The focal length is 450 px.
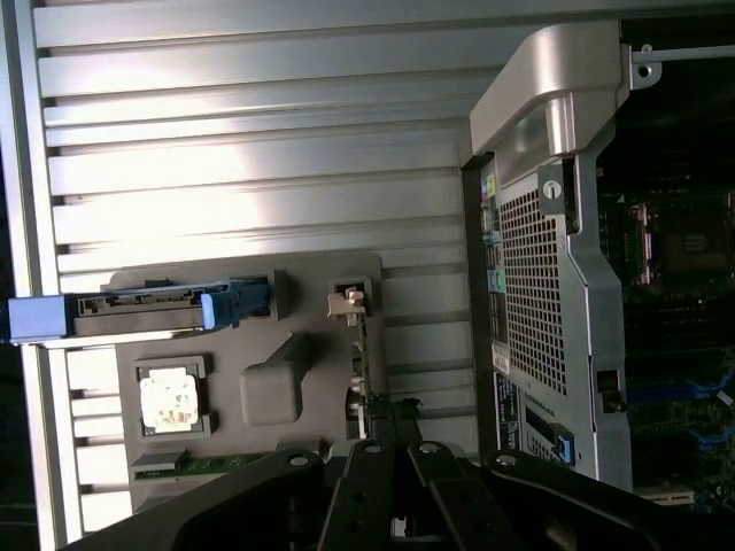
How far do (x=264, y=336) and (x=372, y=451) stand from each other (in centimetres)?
27.1

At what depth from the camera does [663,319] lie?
1.163 feet

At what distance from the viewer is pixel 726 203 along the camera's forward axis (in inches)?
13.90

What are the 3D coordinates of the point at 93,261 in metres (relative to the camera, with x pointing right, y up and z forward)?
(-0.224, 0.016, 0.368)

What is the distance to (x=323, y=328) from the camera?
1.199 ft

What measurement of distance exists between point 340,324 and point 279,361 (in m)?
0.129

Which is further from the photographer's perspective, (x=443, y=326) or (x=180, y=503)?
(x=443, y=326)

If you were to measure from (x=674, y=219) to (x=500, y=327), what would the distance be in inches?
6.60

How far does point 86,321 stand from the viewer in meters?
0.214

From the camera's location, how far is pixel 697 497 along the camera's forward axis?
1.166 ft

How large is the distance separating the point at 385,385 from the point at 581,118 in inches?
9.50

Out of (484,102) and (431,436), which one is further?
(431,436)

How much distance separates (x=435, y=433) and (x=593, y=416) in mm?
183

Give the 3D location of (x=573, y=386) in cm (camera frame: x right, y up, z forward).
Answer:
(10.3, -5.2, 22.3)

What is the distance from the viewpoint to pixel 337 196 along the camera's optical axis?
368 millimetres

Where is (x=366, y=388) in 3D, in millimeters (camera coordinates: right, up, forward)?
(0, -69, 291)

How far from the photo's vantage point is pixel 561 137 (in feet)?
0.689

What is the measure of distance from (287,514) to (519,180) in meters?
0.237

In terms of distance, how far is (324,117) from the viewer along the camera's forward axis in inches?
14.42

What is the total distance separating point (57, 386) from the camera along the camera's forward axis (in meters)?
0.368

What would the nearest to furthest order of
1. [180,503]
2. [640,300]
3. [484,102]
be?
[180,503] < [484,102] < [640,300]

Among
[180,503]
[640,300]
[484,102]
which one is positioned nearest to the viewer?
[180,503]

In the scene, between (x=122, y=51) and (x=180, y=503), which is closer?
(x=180, y=503)
